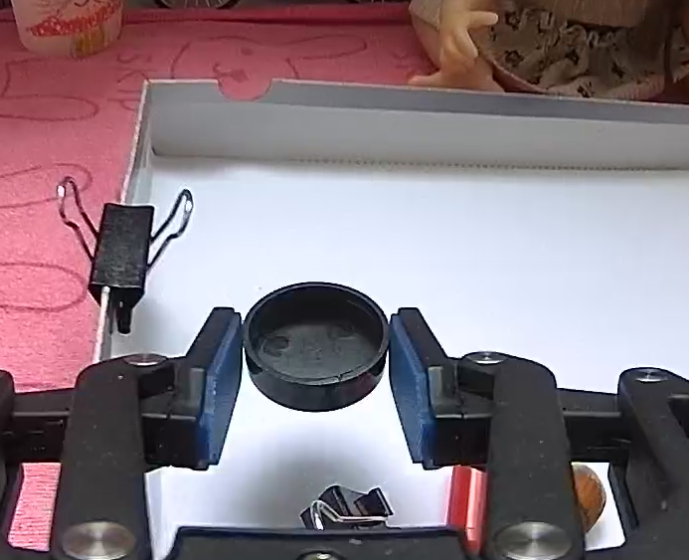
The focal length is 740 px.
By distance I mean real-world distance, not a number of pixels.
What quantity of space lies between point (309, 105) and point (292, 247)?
0.195ft

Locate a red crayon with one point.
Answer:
(464, 499)

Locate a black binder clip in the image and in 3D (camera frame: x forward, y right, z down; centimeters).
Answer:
[346,504], at (17.7, 0.1, 5.5)

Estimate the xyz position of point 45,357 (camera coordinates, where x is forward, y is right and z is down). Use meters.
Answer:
(0.213, -0.090, 0.026)

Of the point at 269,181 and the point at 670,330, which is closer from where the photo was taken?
the point at 670,330

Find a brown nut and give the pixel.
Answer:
[589,496]

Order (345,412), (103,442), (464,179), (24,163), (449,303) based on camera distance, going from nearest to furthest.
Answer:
(103,442), (345,412), (449,303), (24,163), (464,179)

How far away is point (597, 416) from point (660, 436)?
0.018 metres

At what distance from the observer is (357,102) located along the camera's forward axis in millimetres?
283

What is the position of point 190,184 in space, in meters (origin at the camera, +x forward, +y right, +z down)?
(0.274, -0.058, -0.035)

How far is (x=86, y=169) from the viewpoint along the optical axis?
276 mm

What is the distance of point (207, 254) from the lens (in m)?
0.250

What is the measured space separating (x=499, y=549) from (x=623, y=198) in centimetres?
27.0

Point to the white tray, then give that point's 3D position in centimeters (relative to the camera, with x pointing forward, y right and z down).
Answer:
(453, 116), at (29.1, 4.4, -6.5)

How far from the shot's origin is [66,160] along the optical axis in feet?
0.911

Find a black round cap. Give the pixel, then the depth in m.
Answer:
[314,359], 0.167 m

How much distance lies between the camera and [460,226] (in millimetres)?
279

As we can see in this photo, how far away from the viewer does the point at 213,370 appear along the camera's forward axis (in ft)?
0.385

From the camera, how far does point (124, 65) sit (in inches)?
13.19

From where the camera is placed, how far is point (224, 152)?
0.285m

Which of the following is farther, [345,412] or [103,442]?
[345,412]

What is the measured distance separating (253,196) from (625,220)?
0.503ft
